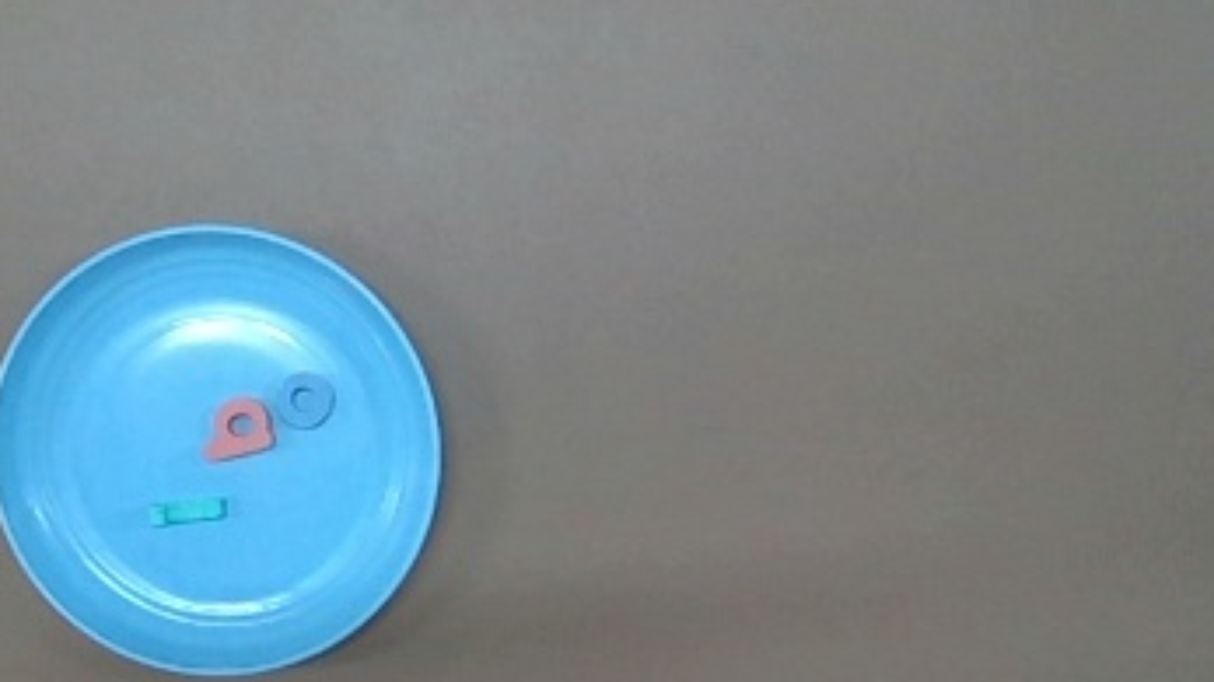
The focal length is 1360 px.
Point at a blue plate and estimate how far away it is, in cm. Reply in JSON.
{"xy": [190, 344], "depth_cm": 60.1}
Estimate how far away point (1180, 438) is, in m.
0.611
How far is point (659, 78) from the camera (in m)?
0.591
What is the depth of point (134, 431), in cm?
60.6
